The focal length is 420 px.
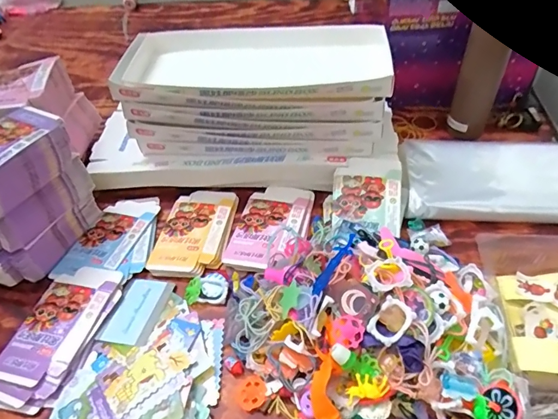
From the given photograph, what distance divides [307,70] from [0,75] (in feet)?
1.452

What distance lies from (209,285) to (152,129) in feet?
0.755

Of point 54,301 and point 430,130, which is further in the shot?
point 430,130

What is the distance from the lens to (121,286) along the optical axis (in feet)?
1.686

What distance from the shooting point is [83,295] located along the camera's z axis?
1.637 ft

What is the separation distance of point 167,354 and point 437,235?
0.353m

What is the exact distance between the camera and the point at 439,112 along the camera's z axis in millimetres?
727

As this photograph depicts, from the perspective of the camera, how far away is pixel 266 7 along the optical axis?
1.106m

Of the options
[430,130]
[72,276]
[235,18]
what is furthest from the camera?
[235,18]

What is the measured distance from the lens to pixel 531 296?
18.18 inches

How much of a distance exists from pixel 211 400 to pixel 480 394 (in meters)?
0.253

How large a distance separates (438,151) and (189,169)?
0.367 m

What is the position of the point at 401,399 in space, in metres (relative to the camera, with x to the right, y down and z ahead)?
(0.110, 0.170, 0.379)

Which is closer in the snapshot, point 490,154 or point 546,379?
point 546,379

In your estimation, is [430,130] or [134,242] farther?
[430,130]

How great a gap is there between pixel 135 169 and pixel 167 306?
22.0 cm

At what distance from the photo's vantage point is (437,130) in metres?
0.696

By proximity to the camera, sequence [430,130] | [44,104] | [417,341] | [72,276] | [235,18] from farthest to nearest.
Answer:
1. [235,18]
2. [430,130]
3. [44,104]
4. [72,276]
5. [417,341]

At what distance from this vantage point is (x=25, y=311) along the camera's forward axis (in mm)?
505

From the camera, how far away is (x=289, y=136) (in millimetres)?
561

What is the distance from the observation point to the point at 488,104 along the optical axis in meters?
0.634

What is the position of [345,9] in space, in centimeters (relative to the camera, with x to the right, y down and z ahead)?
(16.9, -50.6, 106.7)

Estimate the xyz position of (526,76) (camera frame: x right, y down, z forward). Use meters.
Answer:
(0.406, -0.218, 0.692)
